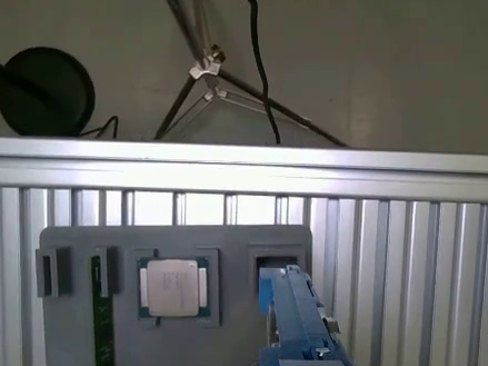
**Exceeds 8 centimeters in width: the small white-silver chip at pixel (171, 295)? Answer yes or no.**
no

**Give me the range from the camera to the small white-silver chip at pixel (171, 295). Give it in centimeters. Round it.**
32 centimeters

